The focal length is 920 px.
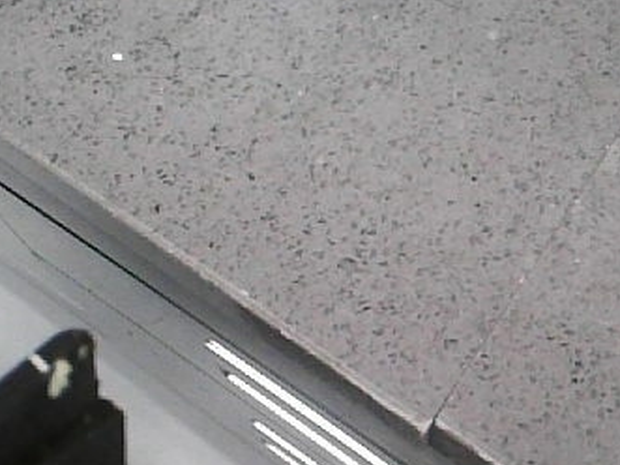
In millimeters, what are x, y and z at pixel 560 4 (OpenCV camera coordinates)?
(101, -91, 359)

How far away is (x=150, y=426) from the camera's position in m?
1.18

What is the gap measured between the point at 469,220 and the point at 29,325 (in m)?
1.01

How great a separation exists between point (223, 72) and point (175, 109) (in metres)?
0.02

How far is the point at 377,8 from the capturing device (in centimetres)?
36.3

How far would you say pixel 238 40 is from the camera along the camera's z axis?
1.183 feet

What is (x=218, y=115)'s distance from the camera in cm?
34.8

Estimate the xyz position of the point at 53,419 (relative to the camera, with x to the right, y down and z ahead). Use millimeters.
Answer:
(-26, 19, 100)

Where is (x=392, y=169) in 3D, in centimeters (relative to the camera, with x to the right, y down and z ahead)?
(3.0, -2.3, 33.5)

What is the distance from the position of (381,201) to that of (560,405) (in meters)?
0.09

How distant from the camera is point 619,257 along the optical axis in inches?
12.49

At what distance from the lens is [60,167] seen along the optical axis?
1.128 feet

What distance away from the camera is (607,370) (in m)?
0.30

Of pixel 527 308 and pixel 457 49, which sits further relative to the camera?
pixel 457 49

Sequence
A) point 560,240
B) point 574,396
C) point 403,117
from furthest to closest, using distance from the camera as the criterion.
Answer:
1. point 403,117
2. point 560,240
3. point 574,396

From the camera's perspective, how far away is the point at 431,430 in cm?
30.5

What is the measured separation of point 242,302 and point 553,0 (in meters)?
0.17

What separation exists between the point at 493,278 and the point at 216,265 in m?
0.10

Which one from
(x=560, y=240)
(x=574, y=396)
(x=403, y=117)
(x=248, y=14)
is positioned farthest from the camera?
(x=248, y=14)

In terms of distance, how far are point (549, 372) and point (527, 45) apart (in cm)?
12.8

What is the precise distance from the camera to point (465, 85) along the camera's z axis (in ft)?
1.14

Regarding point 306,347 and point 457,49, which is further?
point 457,49

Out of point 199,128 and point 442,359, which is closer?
point 442,359
